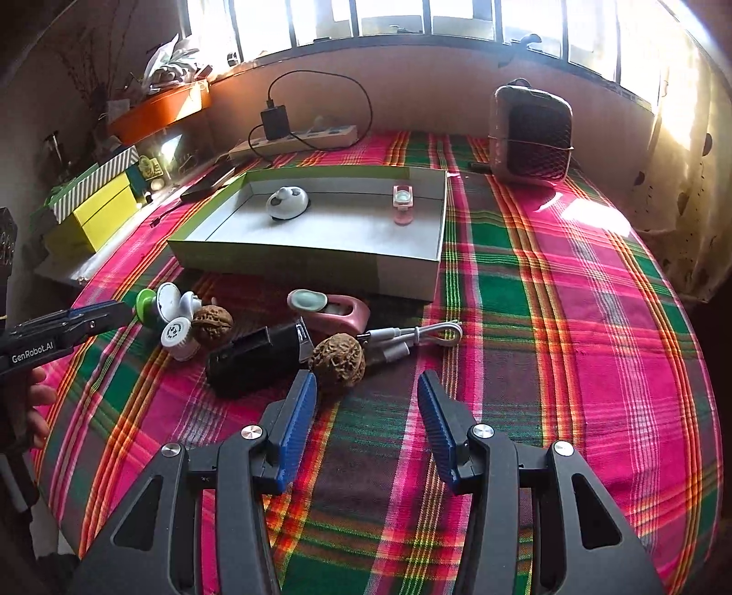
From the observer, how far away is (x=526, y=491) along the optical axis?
9.9 centimetres

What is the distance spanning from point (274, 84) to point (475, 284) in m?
0.60

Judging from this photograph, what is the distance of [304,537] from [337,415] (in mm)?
68

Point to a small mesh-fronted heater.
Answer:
[531, 137]

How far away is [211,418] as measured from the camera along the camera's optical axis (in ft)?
0.46

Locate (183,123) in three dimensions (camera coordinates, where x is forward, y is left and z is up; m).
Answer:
(0.429, 0.400, 0.406)

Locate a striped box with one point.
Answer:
(96, 180)

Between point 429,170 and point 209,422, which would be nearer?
point 209,422

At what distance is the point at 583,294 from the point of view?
6.85 inches

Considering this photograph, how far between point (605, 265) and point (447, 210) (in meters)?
0.17

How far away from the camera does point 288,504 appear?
0.11m

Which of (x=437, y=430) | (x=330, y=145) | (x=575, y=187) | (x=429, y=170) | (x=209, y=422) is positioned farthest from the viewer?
(x=330, y=145)

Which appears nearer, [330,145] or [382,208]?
[382,208]

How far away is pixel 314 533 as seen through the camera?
0.320 feet

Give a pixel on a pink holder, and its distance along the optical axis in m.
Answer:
[334, 311], 0.162 m

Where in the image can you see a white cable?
(420, 336)

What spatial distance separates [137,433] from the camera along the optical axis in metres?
0.13

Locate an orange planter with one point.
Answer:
(159, 107)

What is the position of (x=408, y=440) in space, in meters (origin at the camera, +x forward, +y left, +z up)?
(0.127, -0.022, -0.066)

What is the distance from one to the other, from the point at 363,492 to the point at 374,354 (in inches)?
3.03

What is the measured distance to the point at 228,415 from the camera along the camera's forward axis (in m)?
0.14

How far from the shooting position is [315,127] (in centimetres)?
44.5

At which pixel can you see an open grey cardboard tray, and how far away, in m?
(320, 262), 0.185 m
